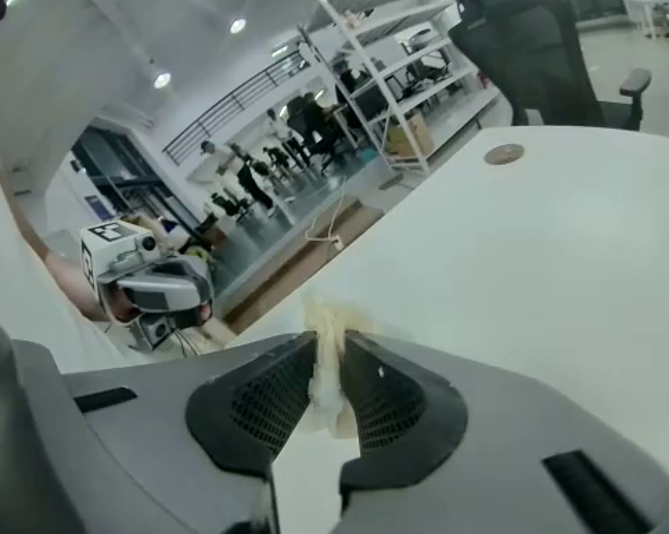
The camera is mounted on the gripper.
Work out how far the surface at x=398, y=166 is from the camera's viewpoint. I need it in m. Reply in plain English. The z-distance from the camera to the surface at x=398, y=166 is 2.189 m.
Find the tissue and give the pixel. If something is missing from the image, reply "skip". x=327, y=327
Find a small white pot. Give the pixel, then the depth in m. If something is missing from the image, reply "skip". skip
